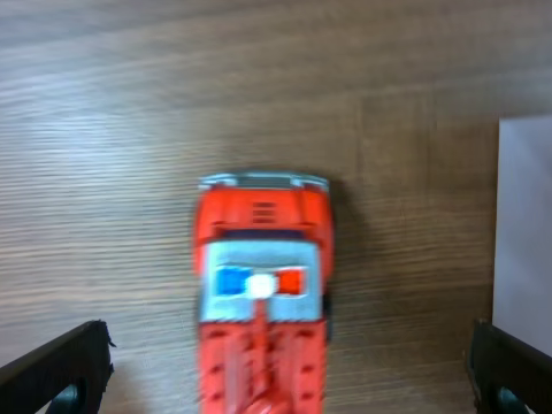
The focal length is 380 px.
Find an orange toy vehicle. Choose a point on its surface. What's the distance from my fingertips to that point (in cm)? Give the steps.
Where the fingertips would meet: pixel (286, 340), depth ≈ 9.5 cm
Orange toy vehicle: pixel (262, 247), depth ≈ 12.9 cm
Forward = object depth - fingertip depth = 12.9 - 9.5 = 3.4 cm
Right of the fingertips ≈ -0.9 cm
Down from the fingertips ≈ -2.0 cm
Straight-line distance = √(forward² + right² + down²) = √(3.4² + (-0.9)² + (-2.0)²) = 4.0 cm
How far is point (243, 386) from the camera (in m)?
0.134
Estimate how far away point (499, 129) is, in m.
0.189
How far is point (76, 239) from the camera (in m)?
0.190
